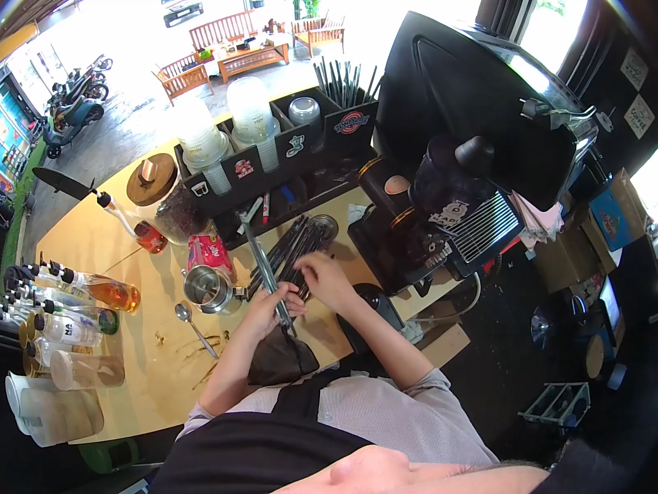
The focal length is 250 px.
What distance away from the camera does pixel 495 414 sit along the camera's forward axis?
3.779ft

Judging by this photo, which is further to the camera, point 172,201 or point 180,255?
point 180,255

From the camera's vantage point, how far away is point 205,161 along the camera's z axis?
38.3cm

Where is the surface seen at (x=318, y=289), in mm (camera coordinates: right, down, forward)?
(-17, 73, 433)

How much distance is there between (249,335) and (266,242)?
0.241m

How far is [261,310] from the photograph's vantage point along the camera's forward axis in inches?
16.39

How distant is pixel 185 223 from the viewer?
50.8 centimetres

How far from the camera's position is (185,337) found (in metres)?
0.491

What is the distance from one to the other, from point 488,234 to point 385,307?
0.306 meters

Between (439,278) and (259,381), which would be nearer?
(259,381)

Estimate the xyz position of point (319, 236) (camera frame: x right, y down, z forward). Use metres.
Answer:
(-0.021, -0.024, 0.576)

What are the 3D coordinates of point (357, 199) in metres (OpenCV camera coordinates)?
(0.072, -0.120, 0.634)

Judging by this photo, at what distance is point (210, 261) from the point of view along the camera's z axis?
0.493 metres

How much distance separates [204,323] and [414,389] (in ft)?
1.512

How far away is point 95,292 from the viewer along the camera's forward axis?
1.237ft

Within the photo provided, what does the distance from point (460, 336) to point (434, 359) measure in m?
0.184

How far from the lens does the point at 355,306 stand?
1.383 ft

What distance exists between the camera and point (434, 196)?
1.032 feet

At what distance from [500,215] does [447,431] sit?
543 mm

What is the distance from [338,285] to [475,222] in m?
0.366
